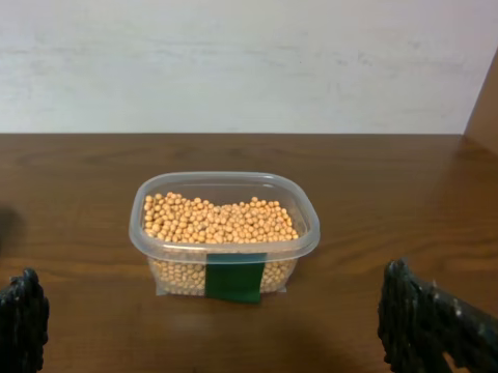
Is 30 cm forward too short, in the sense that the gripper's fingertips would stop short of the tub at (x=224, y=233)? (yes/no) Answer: no
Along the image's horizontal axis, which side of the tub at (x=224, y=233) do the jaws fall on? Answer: left
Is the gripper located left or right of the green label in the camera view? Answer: left
